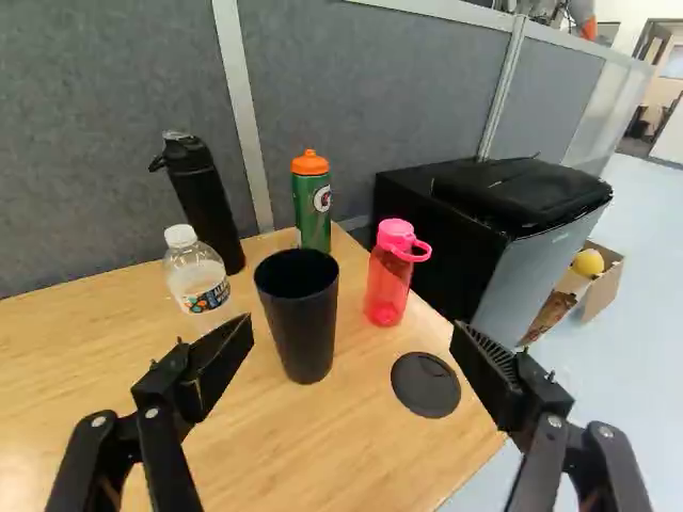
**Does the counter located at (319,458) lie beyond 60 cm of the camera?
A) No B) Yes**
A)

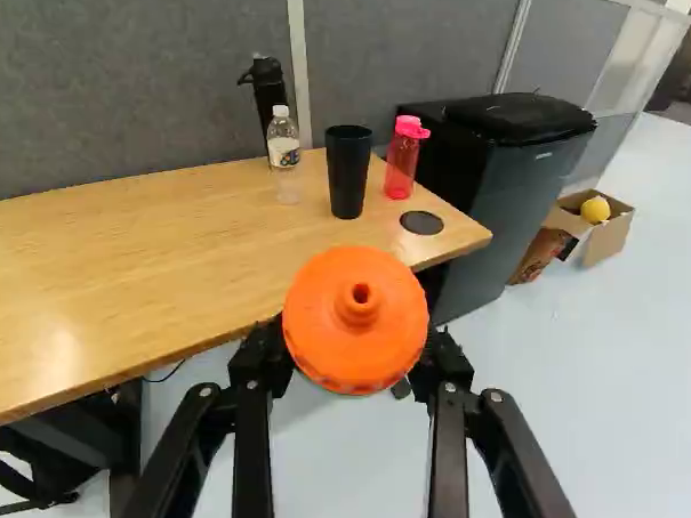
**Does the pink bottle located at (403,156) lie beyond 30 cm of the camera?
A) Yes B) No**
A)

